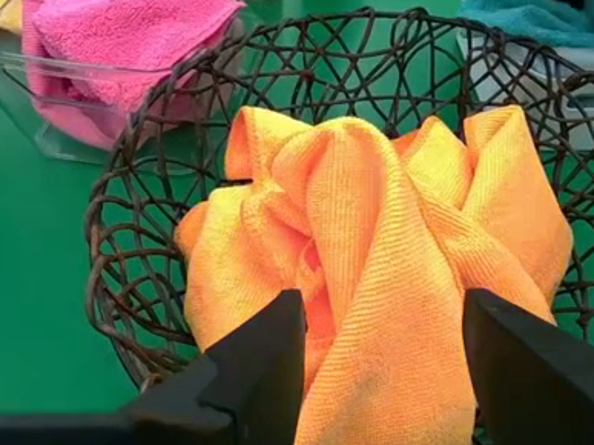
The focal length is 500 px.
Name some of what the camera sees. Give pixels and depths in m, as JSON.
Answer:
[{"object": "orange towels", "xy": [369, 250], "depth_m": 0.187}]

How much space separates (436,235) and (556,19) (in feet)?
0.817

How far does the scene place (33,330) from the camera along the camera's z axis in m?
0.325

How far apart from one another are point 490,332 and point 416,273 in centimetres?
9.7

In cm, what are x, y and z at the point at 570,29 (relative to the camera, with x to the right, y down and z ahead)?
(20.0, -14.1, 35.0)

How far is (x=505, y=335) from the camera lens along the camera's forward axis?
8.2 cm

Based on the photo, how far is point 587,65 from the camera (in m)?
0.339

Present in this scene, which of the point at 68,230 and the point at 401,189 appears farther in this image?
the point at 68,230

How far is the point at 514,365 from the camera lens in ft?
0.261

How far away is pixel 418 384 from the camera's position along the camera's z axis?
0.642ft

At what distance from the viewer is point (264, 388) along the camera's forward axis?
69 millimetres

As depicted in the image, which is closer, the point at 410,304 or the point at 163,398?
the point at 163,398

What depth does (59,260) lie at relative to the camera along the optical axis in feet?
1.169

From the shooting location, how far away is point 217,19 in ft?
1.192

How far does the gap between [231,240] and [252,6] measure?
37.3cm

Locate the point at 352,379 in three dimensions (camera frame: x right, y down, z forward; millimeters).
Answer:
(21, 59, 185)

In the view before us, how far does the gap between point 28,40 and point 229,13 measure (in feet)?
0.505

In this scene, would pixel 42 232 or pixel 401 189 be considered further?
pixel 42 232
